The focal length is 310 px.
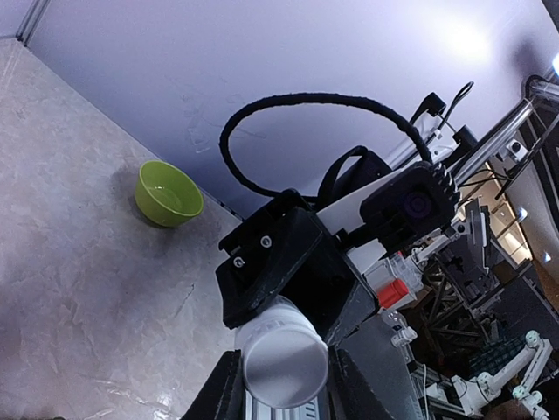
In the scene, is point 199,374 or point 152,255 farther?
point 152,255

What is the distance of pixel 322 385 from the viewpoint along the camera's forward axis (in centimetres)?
8.8

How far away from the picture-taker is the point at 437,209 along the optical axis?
0.15 meters

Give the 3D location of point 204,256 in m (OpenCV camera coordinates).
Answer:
(-0.117, 0.071, 0.464)

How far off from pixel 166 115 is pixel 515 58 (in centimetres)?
83.8

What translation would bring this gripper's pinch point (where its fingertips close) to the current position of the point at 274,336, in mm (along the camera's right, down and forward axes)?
(-3, -12, -5)

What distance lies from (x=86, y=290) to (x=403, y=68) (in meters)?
0.67

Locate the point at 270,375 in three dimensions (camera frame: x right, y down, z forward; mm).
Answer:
(-3, 52, 88)

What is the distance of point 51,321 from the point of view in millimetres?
218

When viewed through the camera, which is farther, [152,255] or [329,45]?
[329,45]

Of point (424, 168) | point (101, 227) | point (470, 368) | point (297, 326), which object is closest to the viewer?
point (297, 326)

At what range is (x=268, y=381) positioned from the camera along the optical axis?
87 millimetres

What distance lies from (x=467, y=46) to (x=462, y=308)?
10.947ft

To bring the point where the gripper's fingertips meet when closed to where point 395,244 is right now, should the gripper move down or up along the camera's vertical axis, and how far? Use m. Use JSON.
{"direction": "up", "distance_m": 0.031}

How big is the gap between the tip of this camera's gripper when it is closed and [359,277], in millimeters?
100

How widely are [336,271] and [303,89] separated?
1.649ft

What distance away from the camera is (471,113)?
2.011ft

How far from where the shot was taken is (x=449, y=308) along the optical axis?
10.447ft

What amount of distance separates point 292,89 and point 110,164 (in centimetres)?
37.3

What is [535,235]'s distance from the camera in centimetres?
429.0

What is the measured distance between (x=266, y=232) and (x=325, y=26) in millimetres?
525

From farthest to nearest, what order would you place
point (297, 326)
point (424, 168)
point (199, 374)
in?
point (199, 374)
point (424, 168)
point (297, 326)

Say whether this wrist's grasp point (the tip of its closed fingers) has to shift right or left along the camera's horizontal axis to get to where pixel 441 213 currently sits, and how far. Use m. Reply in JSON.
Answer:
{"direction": "right", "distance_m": 0.084}

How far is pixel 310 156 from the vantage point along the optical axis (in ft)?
2.18

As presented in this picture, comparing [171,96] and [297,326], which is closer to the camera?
[297,326]

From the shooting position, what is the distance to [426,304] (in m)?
3.32

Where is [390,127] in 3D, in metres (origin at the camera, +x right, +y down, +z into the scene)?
(0.242, -0.182, 0.633)
